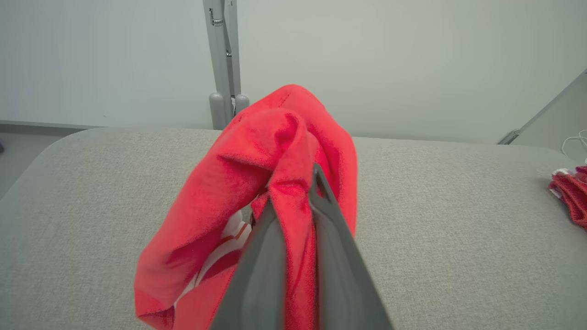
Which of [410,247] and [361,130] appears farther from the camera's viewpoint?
[361,130]

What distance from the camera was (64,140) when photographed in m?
0.311

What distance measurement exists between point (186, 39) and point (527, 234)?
0.667 m

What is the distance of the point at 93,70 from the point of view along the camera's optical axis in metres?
0.501

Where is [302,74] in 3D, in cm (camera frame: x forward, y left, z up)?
(55.3, -2.5, 20.7)

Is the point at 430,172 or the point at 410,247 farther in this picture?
the point at 430,172

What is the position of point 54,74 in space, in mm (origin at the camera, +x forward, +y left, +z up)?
(498, 559, 199)

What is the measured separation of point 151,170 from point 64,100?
0.519m

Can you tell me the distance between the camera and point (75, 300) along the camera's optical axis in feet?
0.620

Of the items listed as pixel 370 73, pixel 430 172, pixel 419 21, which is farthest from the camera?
pixel 370 73

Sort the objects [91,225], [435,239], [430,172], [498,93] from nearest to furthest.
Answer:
[91,225] → [435,239] → [430,172] → [498,93]

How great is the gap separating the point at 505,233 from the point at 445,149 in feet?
0.507

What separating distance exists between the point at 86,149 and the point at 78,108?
42.1cm

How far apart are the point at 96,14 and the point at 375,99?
25.56 inches

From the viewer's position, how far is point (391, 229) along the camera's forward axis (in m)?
0.263

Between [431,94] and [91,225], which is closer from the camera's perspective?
[91,225]

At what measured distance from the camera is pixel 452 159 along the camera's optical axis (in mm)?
369

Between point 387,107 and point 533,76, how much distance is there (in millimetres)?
377

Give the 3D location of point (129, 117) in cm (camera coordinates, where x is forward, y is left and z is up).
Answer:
(61.3, 45.1, 11.5)

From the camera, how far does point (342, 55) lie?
516mm

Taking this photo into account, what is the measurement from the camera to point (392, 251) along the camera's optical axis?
0.811 feet

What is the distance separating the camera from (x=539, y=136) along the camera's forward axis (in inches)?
26.69

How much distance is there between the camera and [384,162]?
34.1 cm
